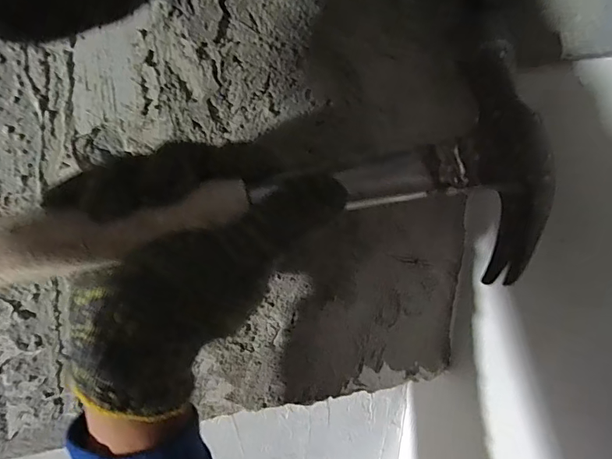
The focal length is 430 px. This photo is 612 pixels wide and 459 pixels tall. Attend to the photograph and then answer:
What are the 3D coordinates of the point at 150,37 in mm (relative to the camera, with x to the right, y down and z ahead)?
(-97, -120, 261)

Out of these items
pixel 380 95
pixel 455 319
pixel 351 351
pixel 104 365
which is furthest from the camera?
pixel 455 319

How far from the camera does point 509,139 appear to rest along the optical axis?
0.240 meters

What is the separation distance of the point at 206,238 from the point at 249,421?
0.976 feet

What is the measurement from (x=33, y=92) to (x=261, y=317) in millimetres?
216

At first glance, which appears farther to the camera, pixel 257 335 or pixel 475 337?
pixel 475 337

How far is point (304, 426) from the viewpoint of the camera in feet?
1.479

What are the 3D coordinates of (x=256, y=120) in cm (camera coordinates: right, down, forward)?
(-3.5, -7.6, 29.6)

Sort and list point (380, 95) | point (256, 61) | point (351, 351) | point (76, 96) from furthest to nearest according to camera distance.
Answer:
point (351, 351), point (380, 95), point (256, 61), point (76, 96)

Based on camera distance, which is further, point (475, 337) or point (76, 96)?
point (475, 337)

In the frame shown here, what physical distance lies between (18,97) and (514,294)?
1.232 ft

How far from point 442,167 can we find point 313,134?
110 mm

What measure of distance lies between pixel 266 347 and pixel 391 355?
12.2 centimetres

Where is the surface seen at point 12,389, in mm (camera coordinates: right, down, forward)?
(-193, 105, 275)

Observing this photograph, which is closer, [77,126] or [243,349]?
[77,126]

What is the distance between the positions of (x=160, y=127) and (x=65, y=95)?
0.057m

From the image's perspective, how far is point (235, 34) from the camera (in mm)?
279

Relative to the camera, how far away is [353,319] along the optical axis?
1.200ft

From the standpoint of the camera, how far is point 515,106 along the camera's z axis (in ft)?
0.778

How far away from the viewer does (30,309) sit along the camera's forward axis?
10.63 inches

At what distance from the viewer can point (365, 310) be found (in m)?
0.370

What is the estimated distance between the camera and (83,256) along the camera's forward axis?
0.634ft

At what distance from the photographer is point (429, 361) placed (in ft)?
1.373
